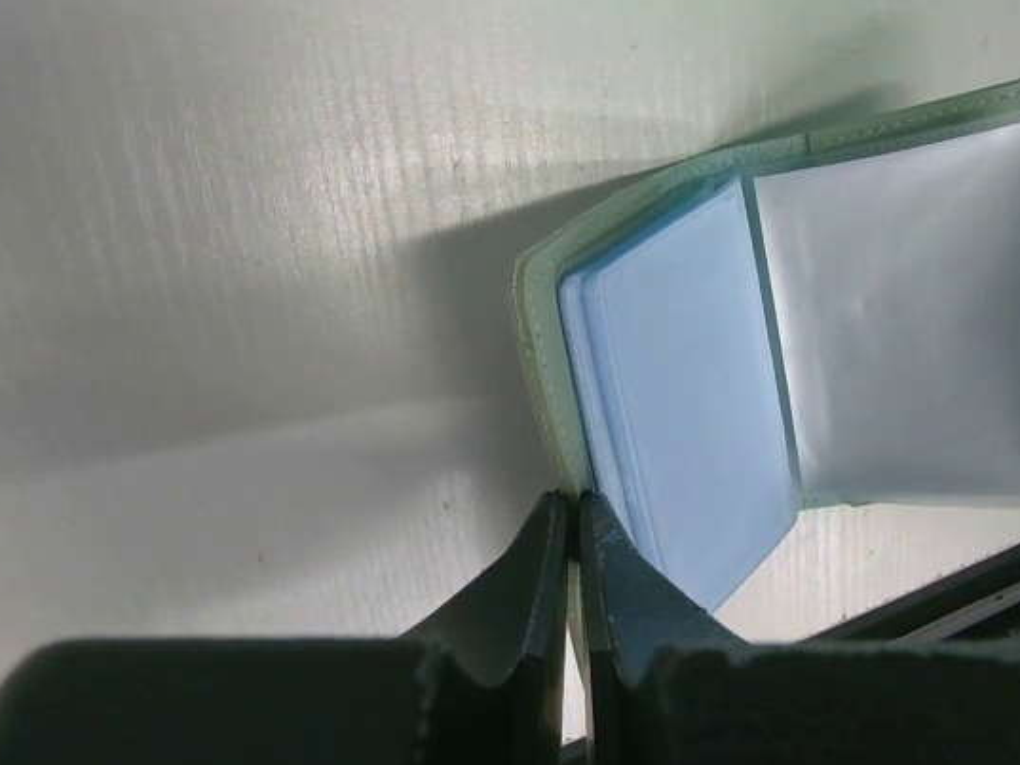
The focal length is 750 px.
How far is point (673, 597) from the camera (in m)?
0.091
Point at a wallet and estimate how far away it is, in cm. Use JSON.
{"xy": [825, 316], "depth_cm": 17.8}
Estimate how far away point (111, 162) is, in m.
0.127
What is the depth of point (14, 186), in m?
0.122
